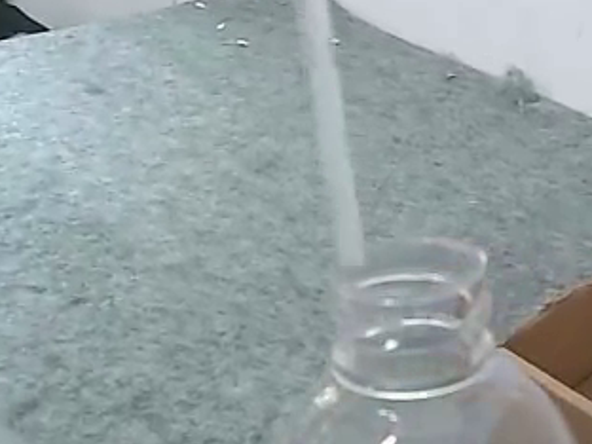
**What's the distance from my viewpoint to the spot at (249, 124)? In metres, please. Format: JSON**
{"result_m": 0.536}

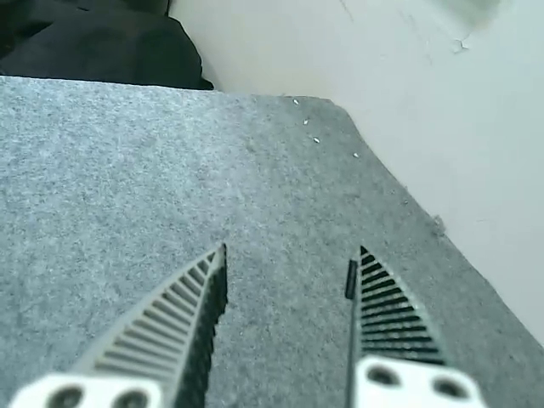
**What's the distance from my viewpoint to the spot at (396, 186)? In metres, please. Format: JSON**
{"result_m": 0.557}

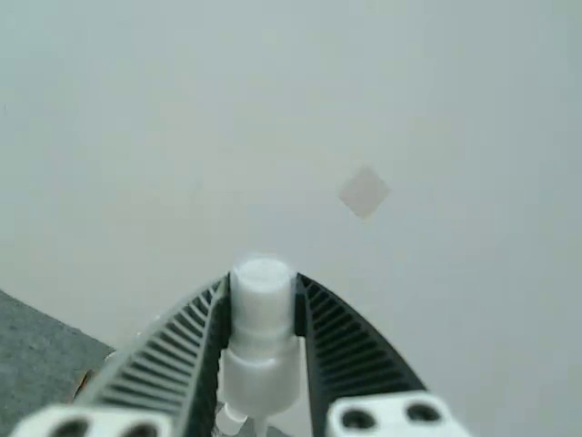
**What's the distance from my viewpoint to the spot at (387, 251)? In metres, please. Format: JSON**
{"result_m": 0.552}

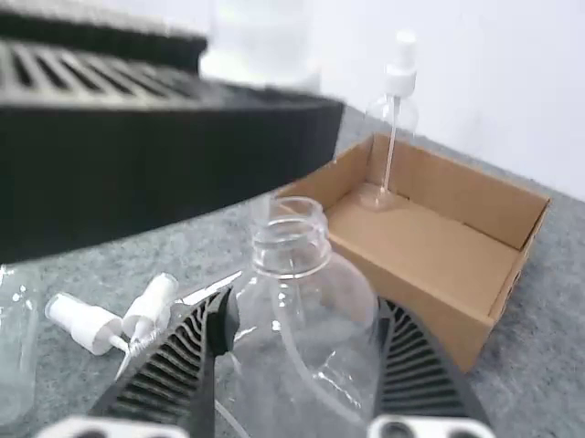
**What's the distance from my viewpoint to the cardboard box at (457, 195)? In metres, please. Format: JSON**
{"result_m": 0.353}

